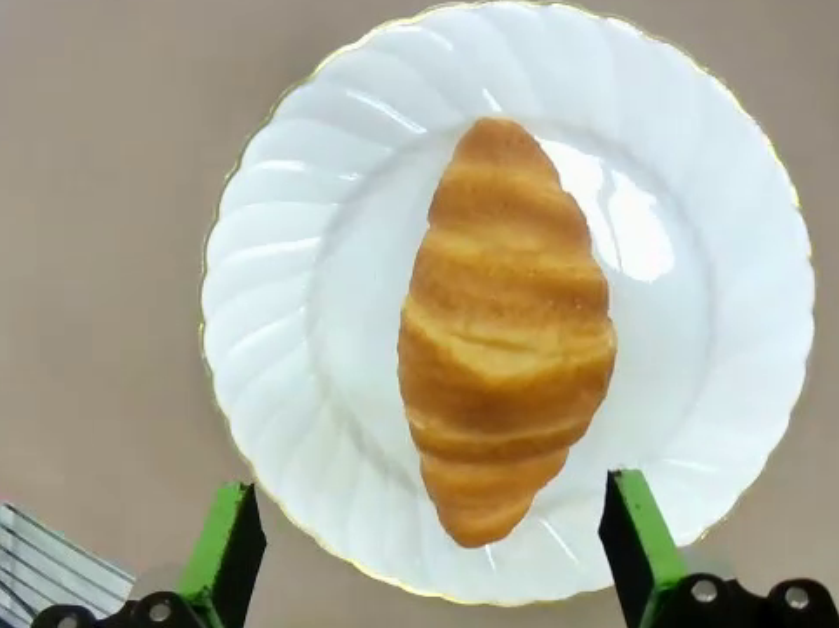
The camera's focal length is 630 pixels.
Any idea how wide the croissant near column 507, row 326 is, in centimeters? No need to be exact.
7 cm.
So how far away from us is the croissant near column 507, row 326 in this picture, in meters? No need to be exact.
0.18 m.
